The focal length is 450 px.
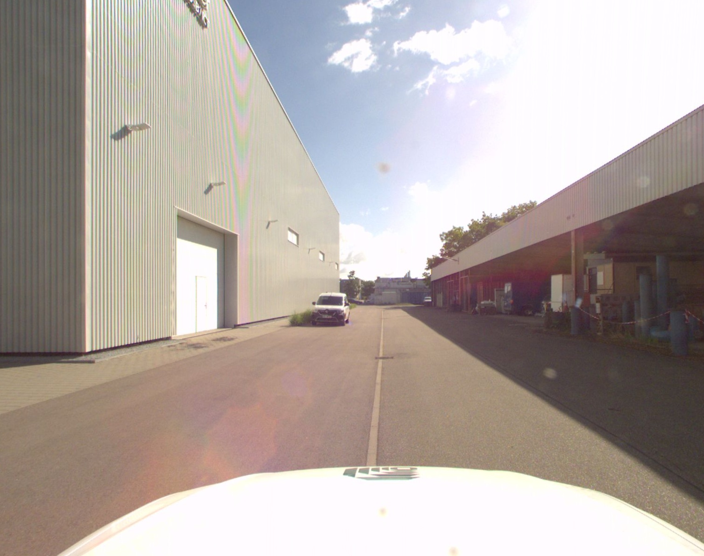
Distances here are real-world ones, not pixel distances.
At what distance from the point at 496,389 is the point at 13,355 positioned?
1102cm

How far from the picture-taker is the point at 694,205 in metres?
18.6

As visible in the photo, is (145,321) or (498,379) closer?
(498,379)

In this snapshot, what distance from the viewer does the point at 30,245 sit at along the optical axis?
36.0ft

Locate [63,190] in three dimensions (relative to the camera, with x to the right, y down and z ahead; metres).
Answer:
(-6.66, -1.99, 11.00)

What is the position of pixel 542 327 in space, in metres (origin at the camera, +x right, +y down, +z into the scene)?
(8.29, 2.12, 19.17)

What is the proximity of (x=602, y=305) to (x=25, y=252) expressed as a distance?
16.6m

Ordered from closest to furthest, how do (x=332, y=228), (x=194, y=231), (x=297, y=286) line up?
1. (x=194, y=231)
2. (x=297, y=286)
3. (x=332, y=228)

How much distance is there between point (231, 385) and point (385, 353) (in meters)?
5.85

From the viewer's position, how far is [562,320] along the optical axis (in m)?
16.7

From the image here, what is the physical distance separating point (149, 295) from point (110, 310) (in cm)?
188

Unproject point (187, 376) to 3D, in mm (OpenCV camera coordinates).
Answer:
(-3090, 1857, 8688)

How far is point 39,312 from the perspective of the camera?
1093cm

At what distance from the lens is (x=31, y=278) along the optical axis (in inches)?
432

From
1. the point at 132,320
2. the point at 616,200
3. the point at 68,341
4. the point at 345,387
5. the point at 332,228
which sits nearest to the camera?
the point at 345,387

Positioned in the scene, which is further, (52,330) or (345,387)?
(52,330)

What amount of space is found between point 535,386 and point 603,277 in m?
14.1

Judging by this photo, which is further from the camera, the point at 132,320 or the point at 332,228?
the point at 332,228

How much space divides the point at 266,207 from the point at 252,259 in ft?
14.3

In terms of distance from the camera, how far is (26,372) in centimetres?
912

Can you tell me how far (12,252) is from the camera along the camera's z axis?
11.0 m

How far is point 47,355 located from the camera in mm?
10919

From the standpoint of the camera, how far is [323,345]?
14.9 metres
